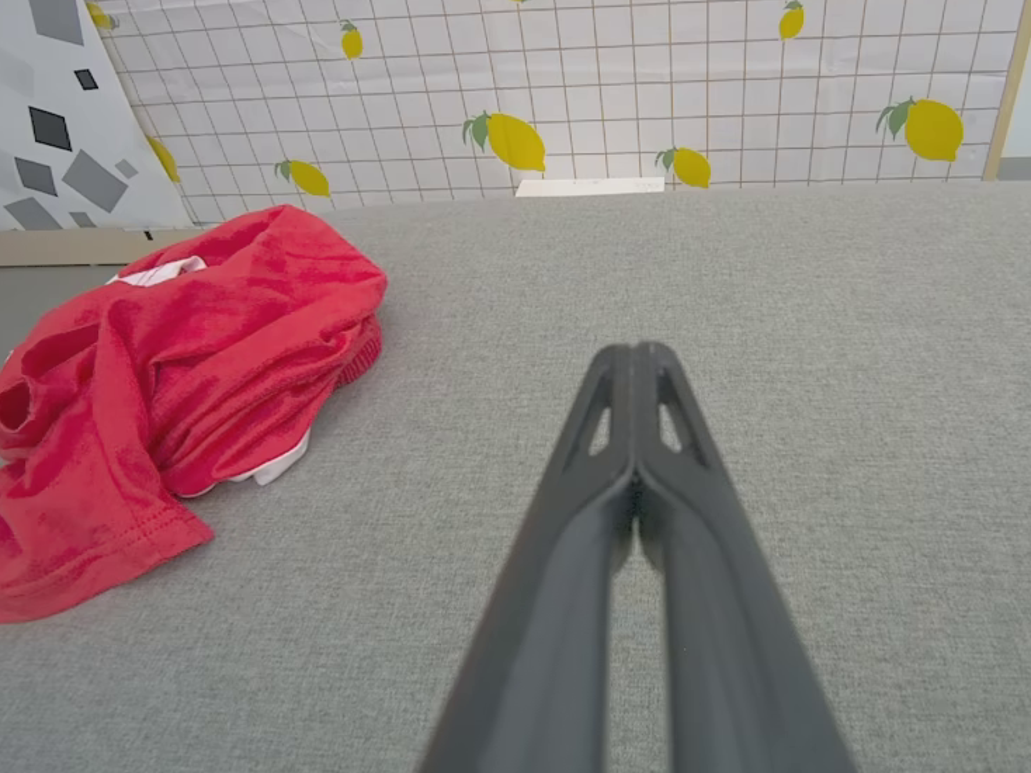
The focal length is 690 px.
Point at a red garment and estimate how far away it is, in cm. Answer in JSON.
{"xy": [163, 385], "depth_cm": 28.3}
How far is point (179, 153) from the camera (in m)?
1.045
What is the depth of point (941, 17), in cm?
84.0
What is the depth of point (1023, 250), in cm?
38.6
